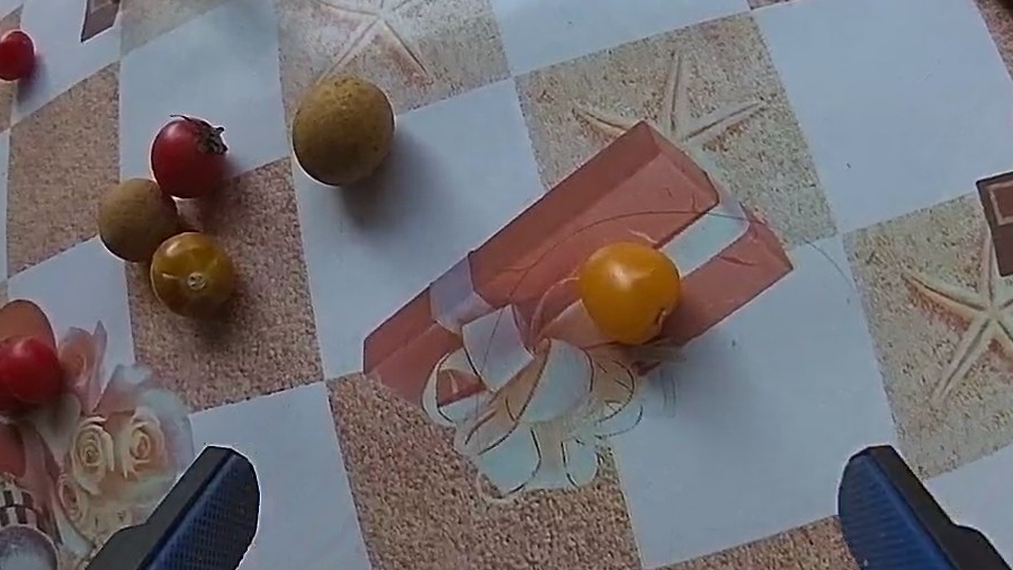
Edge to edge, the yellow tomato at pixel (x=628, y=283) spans 0.8 inches.
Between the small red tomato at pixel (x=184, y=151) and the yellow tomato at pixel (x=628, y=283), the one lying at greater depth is the small red tomato.
